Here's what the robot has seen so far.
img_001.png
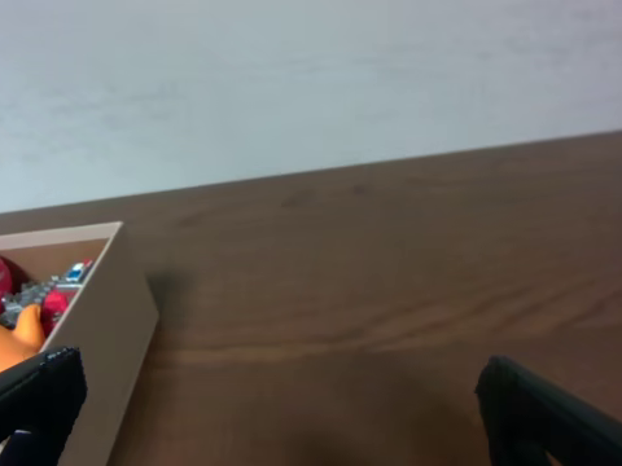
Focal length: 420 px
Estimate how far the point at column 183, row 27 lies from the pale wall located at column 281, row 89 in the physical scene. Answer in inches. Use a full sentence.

A straight line from the pale wall located at column 281, row 89 to the point at column 183, row 27 would be 5.6 inches long.

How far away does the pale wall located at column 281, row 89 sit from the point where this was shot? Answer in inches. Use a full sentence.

The depth of the pale wall located at column 281, row 89 is 21.8 inches.

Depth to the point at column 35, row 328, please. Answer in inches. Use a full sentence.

From the lens, the point at column 35, row 328 is about 11.1 inches away.

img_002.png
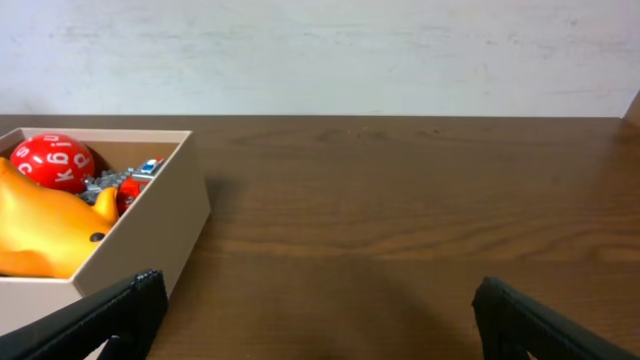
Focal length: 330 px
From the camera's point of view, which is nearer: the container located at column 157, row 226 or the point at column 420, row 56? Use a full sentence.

In the depth comparison of the container located at column 157, row 226 and the point at column 420, row 56, the closer one is the container located at column 157, row 226.

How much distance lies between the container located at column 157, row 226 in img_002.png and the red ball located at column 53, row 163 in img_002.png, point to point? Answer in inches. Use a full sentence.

The container located at column 157, row 226 in img_002.png and the red ball located at column 53, row 163 in img_002.png are 5.1 inches apart.

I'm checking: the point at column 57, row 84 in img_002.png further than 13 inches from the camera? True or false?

true

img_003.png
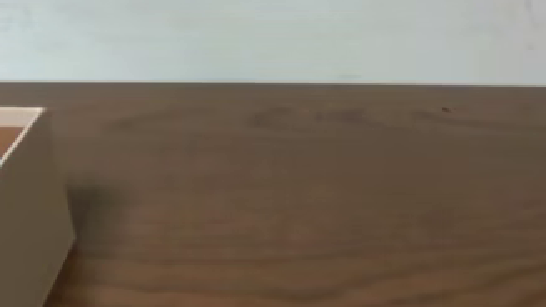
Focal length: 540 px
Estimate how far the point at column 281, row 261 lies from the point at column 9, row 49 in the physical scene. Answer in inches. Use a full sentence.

The distance from the point at column 9, row 49 to the point at column 281, row 261 is 16.6 inches.

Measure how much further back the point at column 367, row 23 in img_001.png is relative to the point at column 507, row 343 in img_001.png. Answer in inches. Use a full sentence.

The offset in depth of the point at column 367, row 23 in img_001.png relative to the point at column 507, row 343 in img_001.png is 7.8 inches.

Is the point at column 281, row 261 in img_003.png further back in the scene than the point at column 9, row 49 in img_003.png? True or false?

false

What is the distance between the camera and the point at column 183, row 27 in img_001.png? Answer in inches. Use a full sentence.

The camera sees the point at column 183, row 27 in img_001.png at a depth of 19.7 inches.

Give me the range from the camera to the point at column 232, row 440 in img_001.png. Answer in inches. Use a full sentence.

From the lens, the point at column 232, row 440 in img_001.png is about 10.7 inches away.

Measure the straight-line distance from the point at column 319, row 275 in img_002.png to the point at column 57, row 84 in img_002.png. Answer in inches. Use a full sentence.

In the real scene, the point at column 319, row 275 in img_002.png and the point at column 57, row 84 in img_002.png are separated by 24.1 inches, point to point.

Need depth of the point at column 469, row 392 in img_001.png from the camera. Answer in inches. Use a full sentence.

The point at column 469, row 392 in img_001.png lies at roughly 11.4 inches from the camera.

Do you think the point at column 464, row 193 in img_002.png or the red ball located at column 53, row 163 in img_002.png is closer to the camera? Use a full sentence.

Weighing the point at column 464, row 193 in img_002.png against the red ball located at column 53, row 163 in img_002.png for camera distance, the nearer is the red ball located at column 53, row 163 in img_002.png.

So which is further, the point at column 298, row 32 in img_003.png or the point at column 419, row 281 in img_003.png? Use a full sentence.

Between the point at column 298, row 32 in img_003.png and the point at column 419, row 281 in img_003.png, the greater distance from the camera belongs to the point at column 298, row 32 in img_003.png.

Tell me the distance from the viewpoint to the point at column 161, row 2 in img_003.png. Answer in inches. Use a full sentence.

The distance from the camera to the point at column 161, row 2 in img_003.png is 22.4 inches.

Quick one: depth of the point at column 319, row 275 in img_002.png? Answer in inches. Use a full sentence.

The point at column 319, row 275 in img_002.png lies at roughly 12.1 inches from the camera.

